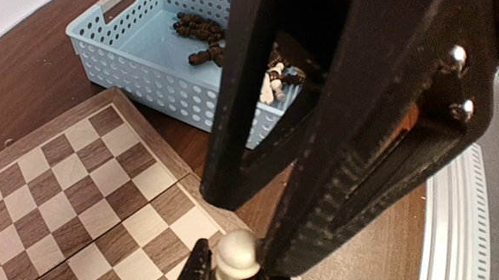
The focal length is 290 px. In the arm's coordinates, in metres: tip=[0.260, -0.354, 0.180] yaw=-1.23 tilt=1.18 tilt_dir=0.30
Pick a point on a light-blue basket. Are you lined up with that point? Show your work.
Light-blue basket: at (149, 50)
Where the gripper would land, going straight down: (234, 252)
Offset right in the image ≈ -0.107 m
Offset up in the image ≈ 0.302 m
Image right, in the arm's axes = (cos(yaw), sin(yaw)) = (cos(-1.23), sin(-1.23)) = (0.334, -0.942)
Image up, in the arm's axes = (-sin(yaw), cos(yaw)) = (0.942, 0.334)
Move = offset right × image right + offset up × image up = -0.107 × (0.334, -0.942) + 0.302 × (0.942, 0.334) = (0.249, 0.202) m
New position = tip + move = (0.260, -0.354) + (0.249, 0.202) = (0.509, -0.152) m
Distance to move = √(0.249² + 0.202²) = 0.321 m
Lined up (within 0.02 m)? 0.321 ≥ 0.02, so no
